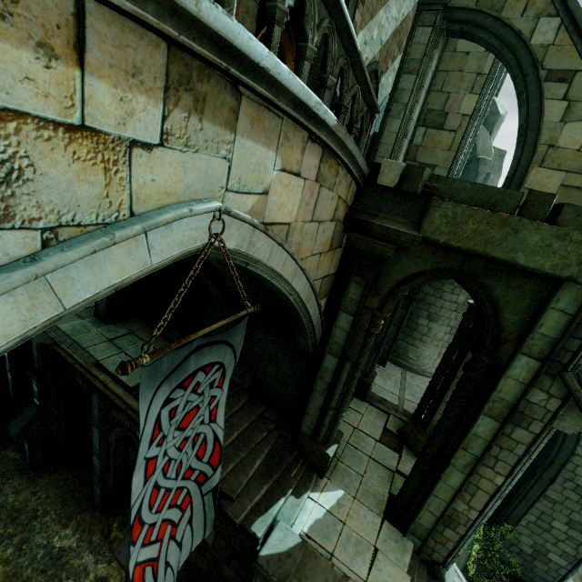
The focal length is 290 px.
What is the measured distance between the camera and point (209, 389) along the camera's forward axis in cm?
388

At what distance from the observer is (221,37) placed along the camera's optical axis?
210 cm

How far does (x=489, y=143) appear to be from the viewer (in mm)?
17359

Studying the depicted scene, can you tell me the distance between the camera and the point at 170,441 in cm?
358

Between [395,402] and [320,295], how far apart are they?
25.9 feet

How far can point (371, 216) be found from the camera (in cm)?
606

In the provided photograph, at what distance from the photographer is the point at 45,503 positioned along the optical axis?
9.77 metres

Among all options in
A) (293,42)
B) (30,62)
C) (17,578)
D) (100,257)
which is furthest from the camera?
(293,42)

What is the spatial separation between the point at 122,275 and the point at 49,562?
1201 centimetres

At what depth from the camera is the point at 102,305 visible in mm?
10500

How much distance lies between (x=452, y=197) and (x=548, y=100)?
5042mm

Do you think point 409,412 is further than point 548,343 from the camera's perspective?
Yes

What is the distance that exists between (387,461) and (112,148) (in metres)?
10.6

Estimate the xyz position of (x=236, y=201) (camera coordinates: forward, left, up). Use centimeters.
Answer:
(317, 59, 98)

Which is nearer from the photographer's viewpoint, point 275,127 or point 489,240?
point 275,127

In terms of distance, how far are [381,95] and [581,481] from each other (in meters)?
19.0

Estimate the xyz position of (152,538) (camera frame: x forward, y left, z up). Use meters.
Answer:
(4.02, 1.92, -3.43)

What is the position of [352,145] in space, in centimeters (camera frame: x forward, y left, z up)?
(470, -99, 234)

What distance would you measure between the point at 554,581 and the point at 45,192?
16250 mm

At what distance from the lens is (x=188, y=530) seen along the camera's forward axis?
495cm

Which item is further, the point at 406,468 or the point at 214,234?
the point at 406,468

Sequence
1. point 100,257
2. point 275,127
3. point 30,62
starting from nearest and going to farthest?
point 30,62 < point 100,257 < point 275,127

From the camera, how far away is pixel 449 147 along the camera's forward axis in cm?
1195
